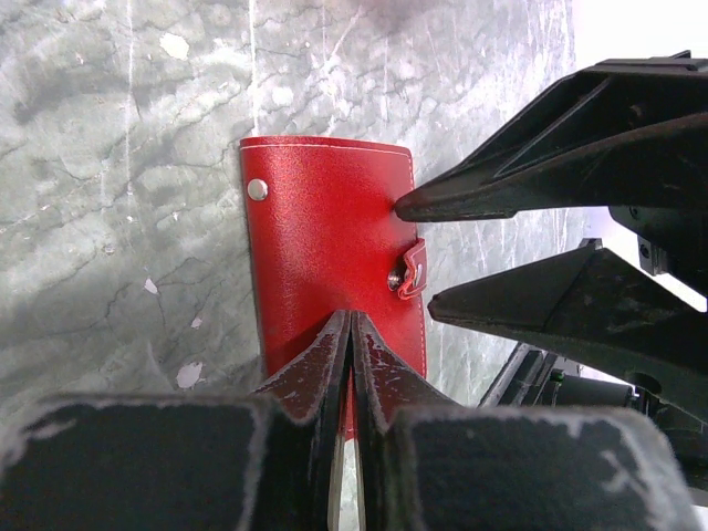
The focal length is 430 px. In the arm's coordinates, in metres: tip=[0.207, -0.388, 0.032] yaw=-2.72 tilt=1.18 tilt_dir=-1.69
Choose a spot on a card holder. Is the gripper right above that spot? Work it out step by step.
Card holder: pixel (326, 232)
Spot straight below the gripper: (308, 319)
Gap right in the image ≈ -0.007 m (as if seen from straight overhead; perspective puts the point's pixel right of the landing spot)
Gap up in the image ≈ 0.031 m
Image right, in the arm's axes = (cos(yaw), sin(yaw)) = (cos(-2.72), sin(-2.72)) = (-0.912, -0.409)
Image up, in the arm's axes = (-sin(yaw), cos(yaw)) = (0.409, -0.912)
Move = gap right · image right + gap up · image up = -0.007 · (-0.912, -0.409) + 0.031 · (0.409, -0.912) = (0.019, -0.025) m
New position = tip + move = (0.207, -0.388) + (0.019, -0.025) = (0.226, -0.413) m
Length of the move = √(0.019² + (-0.025)²) = 0.031 m
Lined up (within 0.02 m)? 0.031 ≥ 0.02, so no
